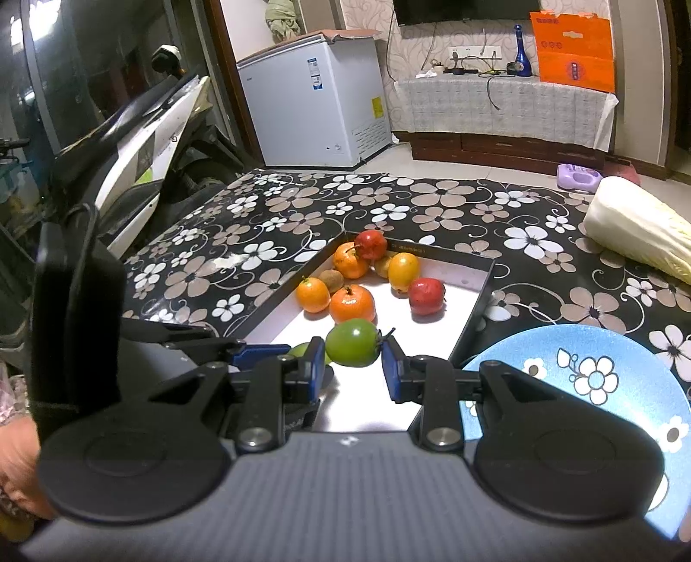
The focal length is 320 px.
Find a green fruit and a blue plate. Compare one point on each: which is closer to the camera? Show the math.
Green fruit: pixel (353, 340), depth: about 13.7 cm
Blue plate: pixel (598, 365), depth: about 18.5 cm
Depths: 13.7 < 18.5
Answer: green fruit
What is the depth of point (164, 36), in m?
1.63
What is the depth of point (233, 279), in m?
0.41
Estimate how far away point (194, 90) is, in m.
1.03
